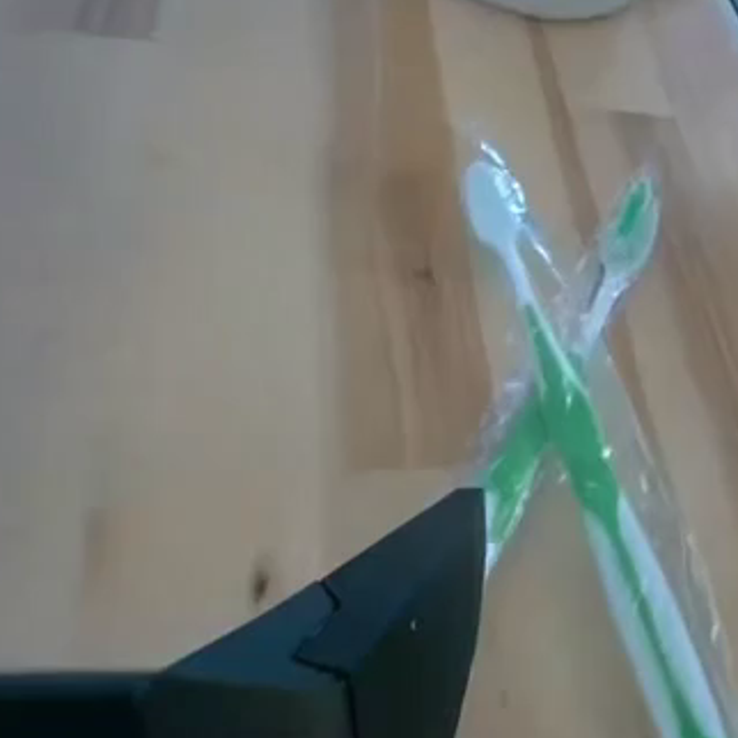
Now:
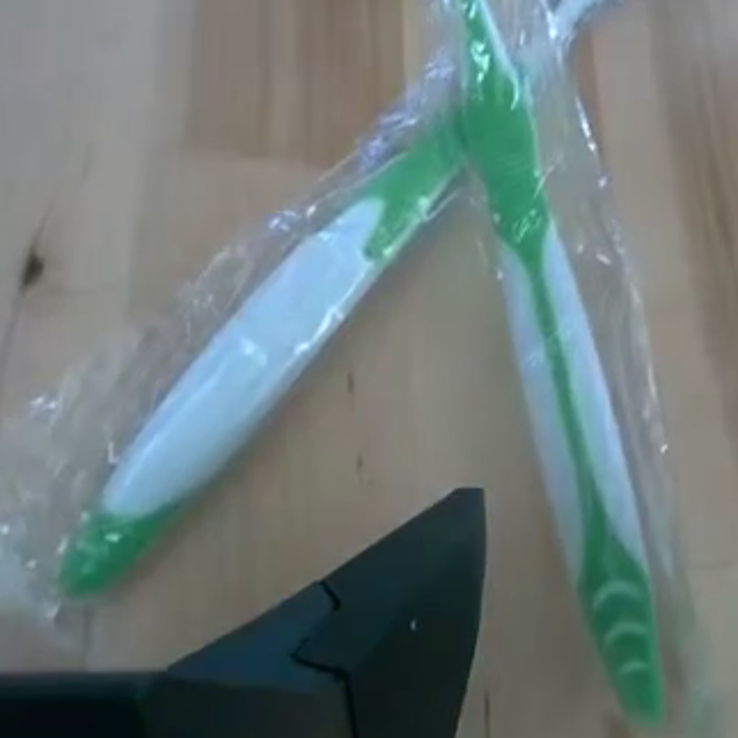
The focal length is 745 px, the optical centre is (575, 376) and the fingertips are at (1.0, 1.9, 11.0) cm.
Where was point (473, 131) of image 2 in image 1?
[552, 429]
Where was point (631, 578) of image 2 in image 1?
out of view
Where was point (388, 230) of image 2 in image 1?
[503, 519]
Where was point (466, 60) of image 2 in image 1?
[540, 376]
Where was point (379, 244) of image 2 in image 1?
[498, 531]
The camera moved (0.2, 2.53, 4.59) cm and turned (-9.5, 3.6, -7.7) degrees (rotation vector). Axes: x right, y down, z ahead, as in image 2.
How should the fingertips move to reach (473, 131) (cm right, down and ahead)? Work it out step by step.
Match in image 1: (552, 429)
Lens distortion: small
With the camera's turn undone = (552, 429) rotated by (9.5, -3.6, 7.7) degrees = (506, 299)
Parallax in y = 299 - 131 = 168 px
Pixels from centre = 299 - 376 = -77 px
Depth = (focal length · move down - pixels from centre · move ahead) / parallax = (745 · 2.53 - (-77) · 4.59) / 168 = (1884.85 - (-353.43)) / 168 = 2238.28 / 168 = 13.3 cm
Right of the camera = (x - centre x) · depth / focal length = (473 - 575) · 13.3 / 745 = -1.8 cm
Down from the camera = (y - centre y) · depth / focal length = (131 - 376) · 13.3 / 745 = -4.4 cm
Offset = (right, down, depth) - fingertips = (-1.8, -4.4, 13.3) - (1.0, 1.9, 11.0) = (-2.8, -6.3, 2.3) cm
Between the fingers? no
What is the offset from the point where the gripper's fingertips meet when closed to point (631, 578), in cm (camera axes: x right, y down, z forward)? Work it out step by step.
Match in image 1: out of view, so can't triangulate
Depth by eye ≈ 11.9 cm
Right of the camera = (x - centre x) · depth / focal length = (631 - 575) · 11.9 / 745 = 0.9 cm
Down from the camera = (y - centre y) · depth / focal length = (578 - 376) · 11.9 / 745 = 3.2 cm
Offset = (right, down, depth) - fingertips = (0.9, 3.2, 11.9) - (1.0, 1.9, 11.0) = (-0.1, 1.3, 0.9) cm
Between the fingers? maybe
